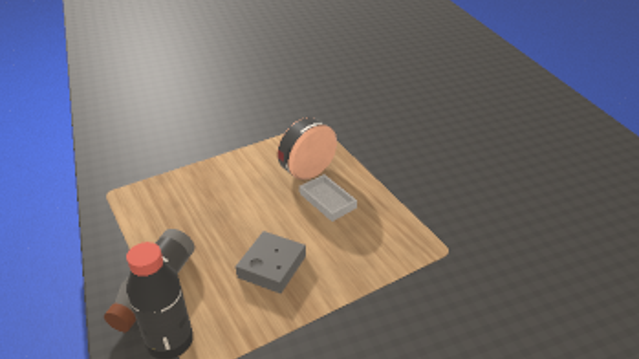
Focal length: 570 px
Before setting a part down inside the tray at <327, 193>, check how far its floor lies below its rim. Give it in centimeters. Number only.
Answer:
1
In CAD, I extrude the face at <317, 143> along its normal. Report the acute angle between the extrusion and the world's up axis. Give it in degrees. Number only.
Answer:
90
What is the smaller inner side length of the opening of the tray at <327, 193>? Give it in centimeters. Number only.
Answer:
4
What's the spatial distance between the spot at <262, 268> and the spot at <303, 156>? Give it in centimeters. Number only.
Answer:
18
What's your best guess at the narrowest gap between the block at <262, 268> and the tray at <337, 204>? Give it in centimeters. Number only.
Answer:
7
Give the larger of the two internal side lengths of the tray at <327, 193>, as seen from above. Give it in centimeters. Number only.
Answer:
7
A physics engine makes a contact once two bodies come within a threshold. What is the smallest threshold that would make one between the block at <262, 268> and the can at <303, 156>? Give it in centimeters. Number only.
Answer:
11
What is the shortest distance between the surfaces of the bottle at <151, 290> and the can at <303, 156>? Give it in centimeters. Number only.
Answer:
25
